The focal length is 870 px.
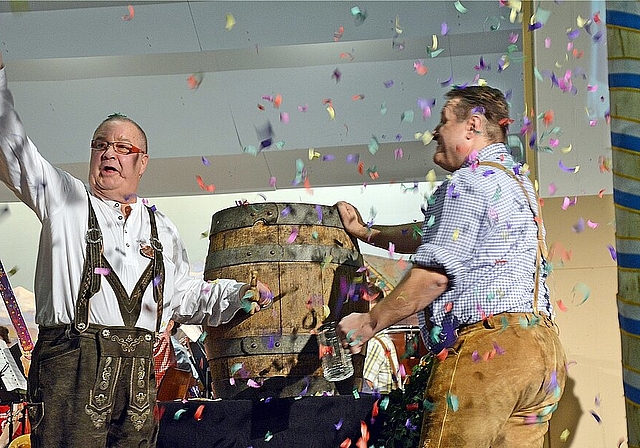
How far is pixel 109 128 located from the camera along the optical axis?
2537 millimetres

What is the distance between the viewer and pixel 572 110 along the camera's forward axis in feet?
11.0

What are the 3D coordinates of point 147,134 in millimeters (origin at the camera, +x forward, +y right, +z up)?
(6059, -1196, 621)

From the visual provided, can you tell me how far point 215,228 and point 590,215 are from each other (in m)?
1.42

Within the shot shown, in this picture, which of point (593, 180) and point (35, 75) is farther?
point (35, 75)

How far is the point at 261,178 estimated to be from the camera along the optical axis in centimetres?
671

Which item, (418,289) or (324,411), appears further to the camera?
(324,411)

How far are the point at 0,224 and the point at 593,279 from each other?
17.4ft

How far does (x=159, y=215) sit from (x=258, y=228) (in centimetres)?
33

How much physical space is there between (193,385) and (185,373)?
0.64 ft

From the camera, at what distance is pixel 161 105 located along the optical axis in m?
5.99

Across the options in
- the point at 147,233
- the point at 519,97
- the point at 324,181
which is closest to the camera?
the point at 147,233

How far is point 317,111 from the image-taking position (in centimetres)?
591

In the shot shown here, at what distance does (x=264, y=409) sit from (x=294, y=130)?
367 centimetres

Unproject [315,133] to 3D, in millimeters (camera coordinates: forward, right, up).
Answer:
(6004, -31, 622)

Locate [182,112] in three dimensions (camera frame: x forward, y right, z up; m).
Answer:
(6.01, -0.95, 0.77)

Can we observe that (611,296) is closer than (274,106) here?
Yes

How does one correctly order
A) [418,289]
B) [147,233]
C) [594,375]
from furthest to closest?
[594,375], [147,233], [418,289]

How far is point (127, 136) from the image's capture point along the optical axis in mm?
2533

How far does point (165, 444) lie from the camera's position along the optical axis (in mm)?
2496

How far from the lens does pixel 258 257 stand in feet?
9.07

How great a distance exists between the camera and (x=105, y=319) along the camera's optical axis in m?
2.27

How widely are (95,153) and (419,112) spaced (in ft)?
12.4
